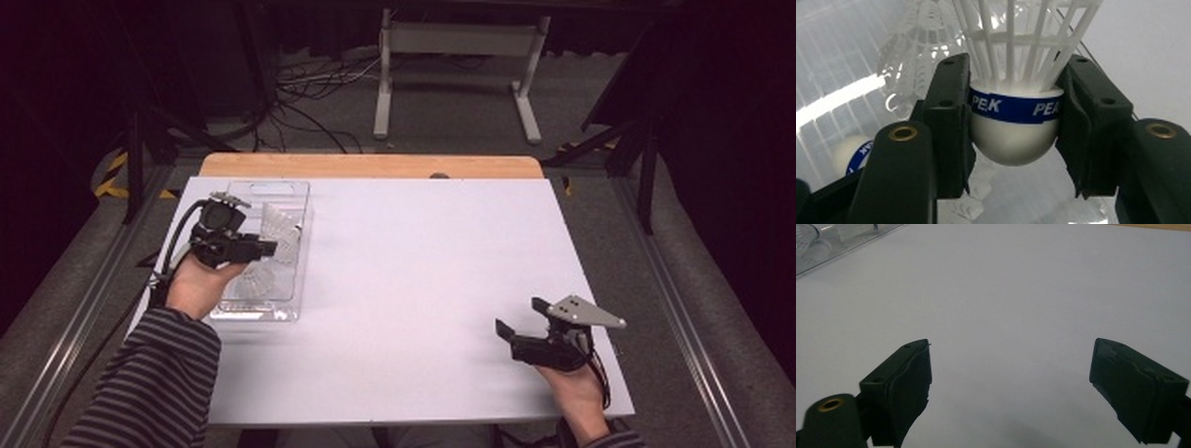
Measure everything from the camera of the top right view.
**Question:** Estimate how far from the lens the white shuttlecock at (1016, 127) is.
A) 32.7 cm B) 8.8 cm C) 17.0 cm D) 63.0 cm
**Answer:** B

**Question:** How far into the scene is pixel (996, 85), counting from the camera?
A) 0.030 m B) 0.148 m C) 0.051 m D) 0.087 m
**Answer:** D

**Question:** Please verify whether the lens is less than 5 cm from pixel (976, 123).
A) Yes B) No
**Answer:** B

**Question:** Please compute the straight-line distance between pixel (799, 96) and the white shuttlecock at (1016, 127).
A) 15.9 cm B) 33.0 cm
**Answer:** A

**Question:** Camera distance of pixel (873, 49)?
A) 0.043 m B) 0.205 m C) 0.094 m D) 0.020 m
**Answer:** B

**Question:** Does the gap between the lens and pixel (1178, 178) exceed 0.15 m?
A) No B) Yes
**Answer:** A

